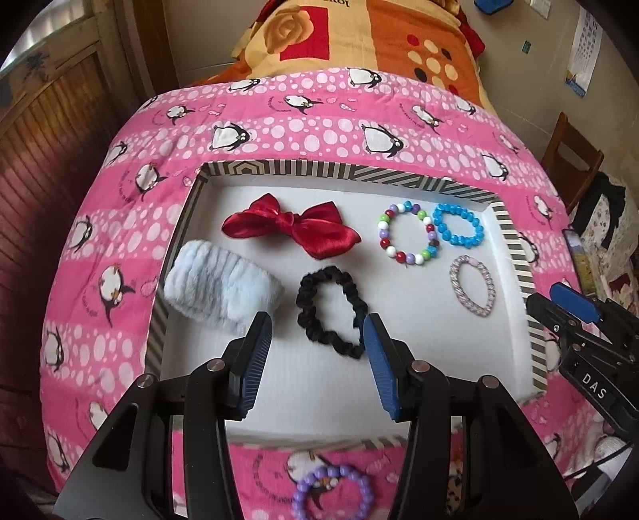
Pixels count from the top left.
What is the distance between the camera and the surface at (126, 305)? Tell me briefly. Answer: Depth: 17.2 cm.
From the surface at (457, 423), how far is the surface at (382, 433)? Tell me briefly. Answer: Roughly 6.9 cm.
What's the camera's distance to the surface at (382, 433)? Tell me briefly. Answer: Roughly 14.9 cm.
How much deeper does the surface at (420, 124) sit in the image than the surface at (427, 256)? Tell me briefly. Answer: 8.6 cm, approximately.
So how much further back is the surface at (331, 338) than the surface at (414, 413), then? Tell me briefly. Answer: About 11.2 cm further away.
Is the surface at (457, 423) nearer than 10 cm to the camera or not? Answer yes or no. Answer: no
